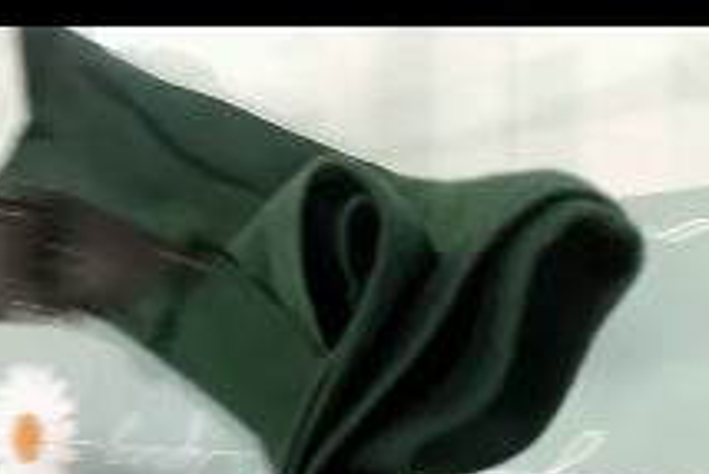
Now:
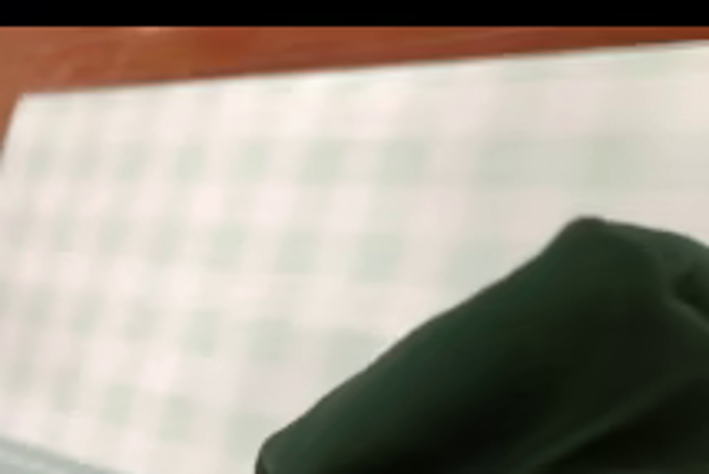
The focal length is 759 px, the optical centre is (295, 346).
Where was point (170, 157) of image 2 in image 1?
out of view
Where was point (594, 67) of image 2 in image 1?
out of view
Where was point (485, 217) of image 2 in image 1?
out of view
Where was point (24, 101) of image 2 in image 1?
out of view
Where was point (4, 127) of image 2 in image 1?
out of view
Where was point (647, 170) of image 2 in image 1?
out of view
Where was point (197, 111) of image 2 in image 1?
out of view
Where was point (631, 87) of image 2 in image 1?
out of view
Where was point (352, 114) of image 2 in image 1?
out of view
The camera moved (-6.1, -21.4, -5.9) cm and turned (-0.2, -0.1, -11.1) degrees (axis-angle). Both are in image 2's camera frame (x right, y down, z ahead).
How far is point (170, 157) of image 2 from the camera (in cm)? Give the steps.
Match in image 1: out of view, so can't triangulate
Depth ~ 73.9 cm
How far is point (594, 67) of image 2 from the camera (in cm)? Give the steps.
Match in image 1: out of view, so can't triangulate
Depth ~ 51.4 cm
